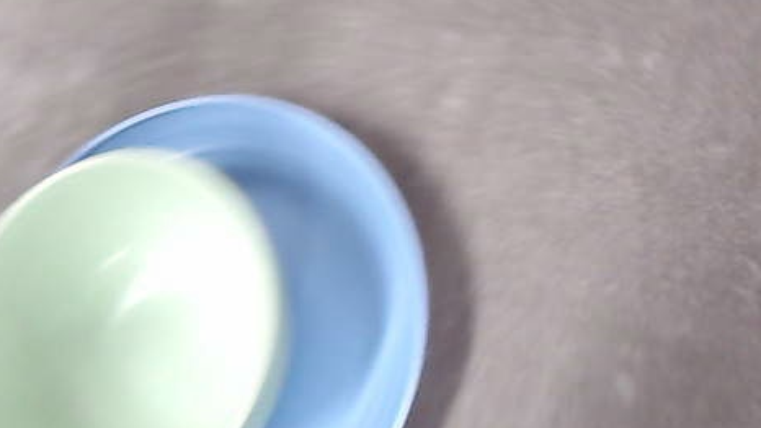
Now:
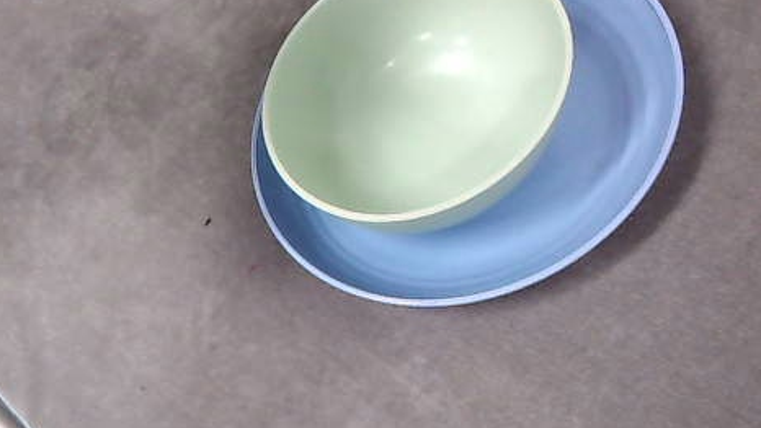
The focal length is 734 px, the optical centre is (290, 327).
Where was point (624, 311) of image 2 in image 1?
out of view
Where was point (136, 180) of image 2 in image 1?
out of view
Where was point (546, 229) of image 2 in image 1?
out of view
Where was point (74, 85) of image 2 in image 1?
out of view
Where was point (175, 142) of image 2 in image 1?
out of view
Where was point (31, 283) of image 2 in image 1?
out of view
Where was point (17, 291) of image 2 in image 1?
out of view
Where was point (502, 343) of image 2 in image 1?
out of view
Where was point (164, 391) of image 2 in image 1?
out of view
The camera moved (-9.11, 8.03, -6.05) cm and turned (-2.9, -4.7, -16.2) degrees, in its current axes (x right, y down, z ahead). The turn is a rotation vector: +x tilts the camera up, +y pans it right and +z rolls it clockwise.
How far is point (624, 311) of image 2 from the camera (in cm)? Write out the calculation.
Match in image 1: out of view, so can't triangulate
Estimated depth ≈ 31.3 cm
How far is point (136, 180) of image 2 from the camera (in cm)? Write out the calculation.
Match in image 1: out of view, so can't triangulate
Estimated depth ≈ 44.0 cm
